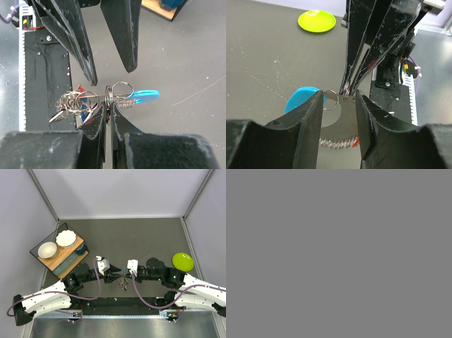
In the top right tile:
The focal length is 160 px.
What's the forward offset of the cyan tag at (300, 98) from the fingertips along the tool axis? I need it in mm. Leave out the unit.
20

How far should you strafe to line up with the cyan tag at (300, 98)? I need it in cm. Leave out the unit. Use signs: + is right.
-4.7

